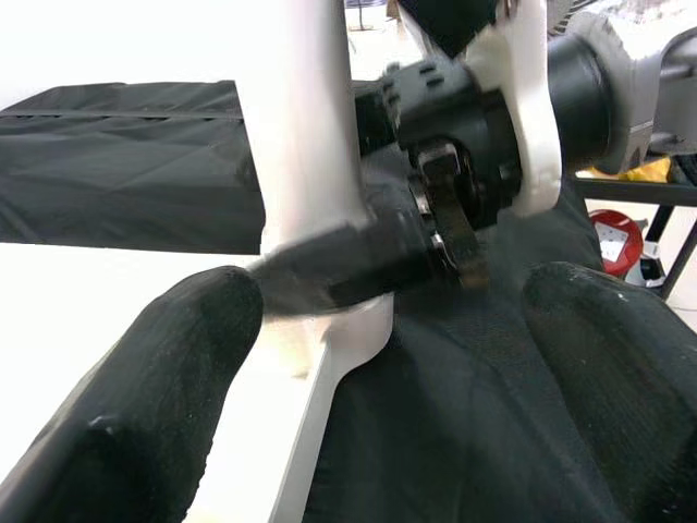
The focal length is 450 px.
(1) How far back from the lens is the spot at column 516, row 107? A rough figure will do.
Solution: 5 inches.
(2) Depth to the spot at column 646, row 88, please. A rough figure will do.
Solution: 5 inches.
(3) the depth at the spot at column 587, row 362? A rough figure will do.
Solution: 3 inches.
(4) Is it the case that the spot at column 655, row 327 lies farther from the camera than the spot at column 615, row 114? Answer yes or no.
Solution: No.
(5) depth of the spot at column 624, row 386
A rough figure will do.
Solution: 3 inches.
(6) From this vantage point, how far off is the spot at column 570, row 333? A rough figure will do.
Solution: 3 inches.
